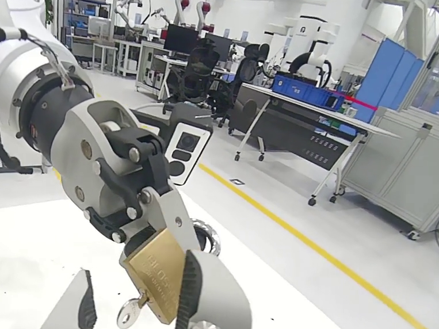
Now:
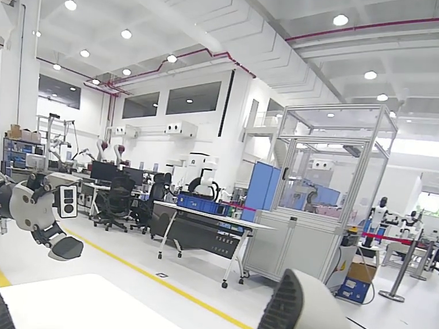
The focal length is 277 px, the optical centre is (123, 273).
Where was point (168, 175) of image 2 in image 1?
[264, 48]
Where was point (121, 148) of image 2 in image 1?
[205, 6]
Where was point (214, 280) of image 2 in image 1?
[299, 195]
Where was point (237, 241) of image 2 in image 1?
[342, 147]
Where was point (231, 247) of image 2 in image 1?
[329, 153]
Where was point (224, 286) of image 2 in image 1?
[312, 203]
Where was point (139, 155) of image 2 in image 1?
[226, 18]
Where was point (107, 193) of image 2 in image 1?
[182, 70]
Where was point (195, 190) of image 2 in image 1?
[299, 71]
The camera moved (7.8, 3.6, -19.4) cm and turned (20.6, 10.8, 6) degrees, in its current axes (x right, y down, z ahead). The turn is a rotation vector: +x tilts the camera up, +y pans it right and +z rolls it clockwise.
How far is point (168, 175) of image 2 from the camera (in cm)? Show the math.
Same point in image 1: (264, 48)
Lens distortion: too large to triangulate
Depth by eye ≈ 521.8 cm
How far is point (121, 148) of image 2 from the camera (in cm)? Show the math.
Same point in image 1: (205, 6)
Lens distortion: too large to triangulate
Depth by eye ≈ 668.0 cm
